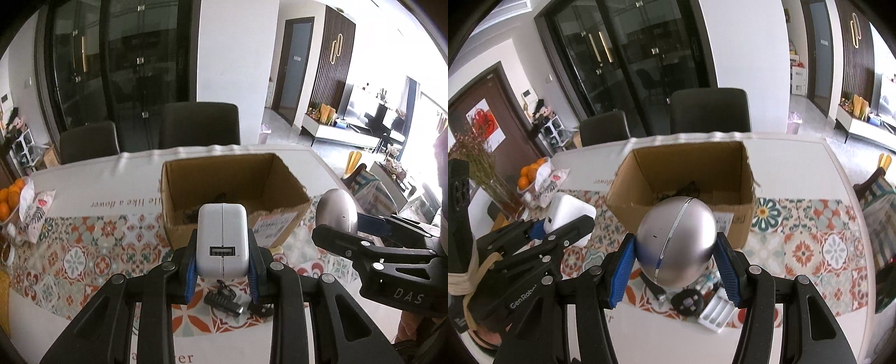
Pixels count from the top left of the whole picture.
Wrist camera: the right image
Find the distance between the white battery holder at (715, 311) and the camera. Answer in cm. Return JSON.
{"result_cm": 24.2}
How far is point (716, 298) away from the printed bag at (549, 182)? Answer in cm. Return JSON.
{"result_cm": 72.8}
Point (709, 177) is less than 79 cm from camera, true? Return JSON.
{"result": true}
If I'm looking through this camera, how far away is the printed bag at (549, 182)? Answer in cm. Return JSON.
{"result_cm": 59.1}
